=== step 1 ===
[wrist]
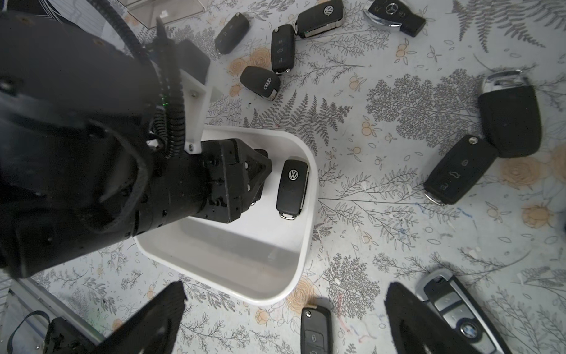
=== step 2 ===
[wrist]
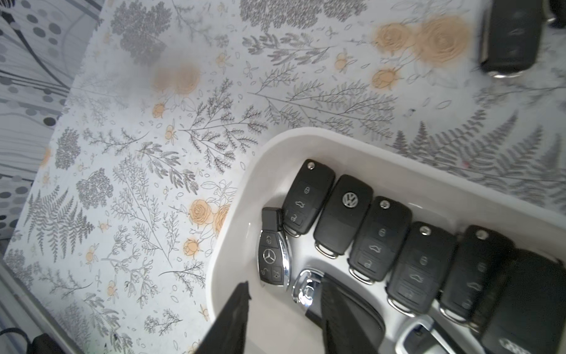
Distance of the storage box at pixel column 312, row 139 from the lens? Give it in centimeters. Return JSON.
{"value_cm": 15.9}
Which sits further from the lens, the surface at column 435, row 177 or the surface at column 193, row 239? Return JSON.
{"value": "surface at column 193, row 239"}
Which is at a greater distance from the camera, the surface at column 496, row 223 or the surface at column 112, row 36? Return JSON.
{"value": "surface at column 112, row 36"}
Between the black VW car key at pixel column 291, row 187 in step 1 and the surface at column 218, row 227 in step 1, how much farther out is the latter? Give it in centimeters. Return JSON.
{"value_cm": 5.1}
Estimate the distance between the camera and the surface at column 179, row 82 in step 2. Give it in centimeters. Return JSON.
{"value_cm": 27.5}
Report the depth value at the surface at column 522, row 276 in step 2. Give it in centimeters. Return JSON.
{"value_cm": 13.1}
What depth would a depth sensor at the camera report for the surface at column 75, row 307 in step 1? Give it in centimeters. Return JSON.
{"value_cm": 40.4}
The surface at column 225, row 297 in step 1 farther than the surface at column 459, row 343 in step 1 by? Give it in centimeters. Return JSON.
{"value_cm": 22.8}
